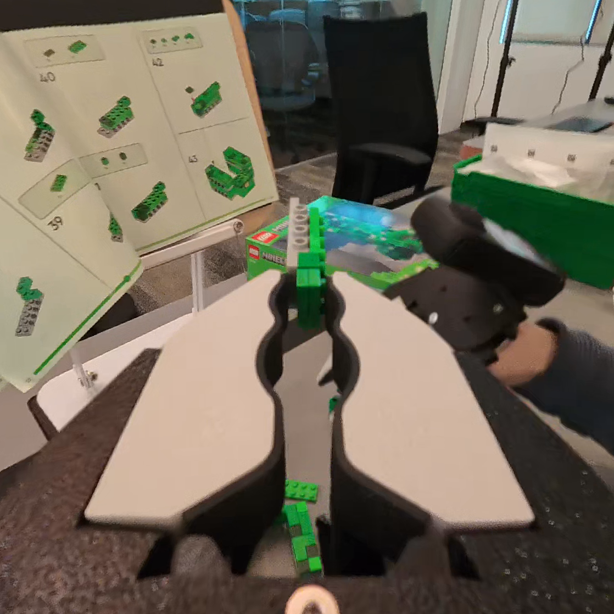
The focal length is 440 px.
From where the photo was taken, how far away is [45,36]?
32.3 cm

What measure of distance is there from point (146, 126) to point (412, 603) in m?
0.406

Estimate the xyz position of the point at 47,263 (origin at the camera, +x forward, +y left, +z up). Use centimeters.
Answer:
(29.5, 17.4, 3.0)

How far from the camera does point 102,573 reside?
57 millimetres

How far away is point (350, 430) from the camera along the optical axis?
0.252 feet

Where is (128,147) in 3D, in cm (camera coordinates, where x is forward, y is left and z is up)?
(36.8, 14.9, 13.4)

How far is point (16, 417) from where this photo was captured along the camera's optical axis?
45.2 centimetres

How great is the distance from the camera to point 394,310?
0.109 m

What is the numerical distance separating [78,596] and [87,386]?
456mm

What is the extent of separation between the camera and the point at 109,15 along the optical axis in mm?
351

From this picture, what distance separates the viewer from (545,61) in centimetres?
377.5

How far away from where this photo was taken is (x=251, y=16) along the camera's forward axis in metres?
3.754

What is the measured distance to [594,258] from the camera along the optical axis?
64.9 cm

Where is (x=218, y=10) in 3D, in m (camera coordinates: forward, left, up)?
(0.414, 0.083, 0.279)
